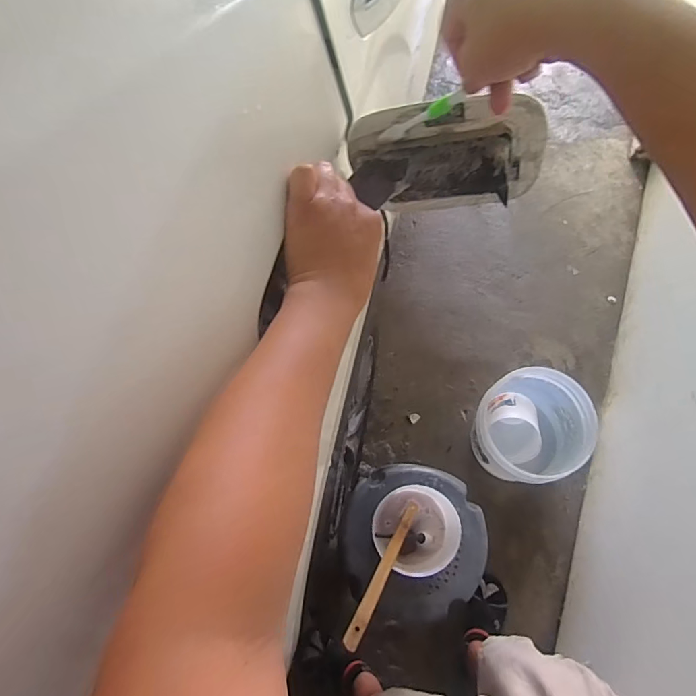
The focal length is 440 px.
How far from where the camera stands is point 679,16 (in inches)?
8.42

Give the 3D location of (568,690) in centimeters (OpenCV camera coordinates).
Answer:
(30.3, 46.7, 54.3)

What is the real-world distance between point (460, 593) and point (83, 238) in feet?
3.00

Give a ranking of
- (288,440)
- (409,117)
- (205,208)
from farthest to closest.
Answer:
1. (409,117)
2. (205,208)
3. (288,440)

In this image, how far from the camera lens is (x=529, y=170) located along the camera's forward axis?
0.47 metres

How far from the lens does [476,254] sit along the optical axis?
169.9 cm

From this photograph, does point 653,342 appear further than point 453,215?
No

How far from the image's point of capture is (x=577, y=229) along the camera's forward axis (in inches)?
68.76

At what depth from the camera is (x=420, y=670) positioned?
1.17 metres

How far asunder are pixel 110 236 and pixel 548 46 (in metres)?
0.29

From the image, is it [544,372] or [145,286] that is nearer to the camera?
[145,286]

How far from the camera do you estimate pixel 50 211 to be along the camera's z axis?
0.888 ft

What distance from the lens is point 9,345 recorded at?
25.8 centimetres

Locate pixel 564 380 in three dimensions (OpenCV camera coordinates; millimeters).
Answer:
(613, 91, 1172)

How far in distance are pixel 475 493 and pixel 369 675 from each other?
591mm

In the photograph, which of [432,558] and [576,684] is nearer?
[576,684]

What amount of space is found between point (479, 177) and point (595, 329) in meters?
1.31

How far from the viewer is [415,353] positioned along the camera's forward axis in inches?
60.27

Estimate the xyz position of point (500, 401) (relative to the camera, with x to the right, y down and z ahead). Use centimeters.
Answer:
(45.7, 15.8, 124.7)

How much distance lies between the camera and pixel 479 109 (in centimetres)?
41.9

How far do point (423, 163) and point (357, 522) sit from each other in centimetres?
74.3

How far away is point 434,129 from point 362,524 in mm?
779

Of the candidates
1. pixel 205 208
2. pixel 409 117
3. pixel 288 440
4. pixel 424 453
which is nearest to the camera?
pixel 288 440
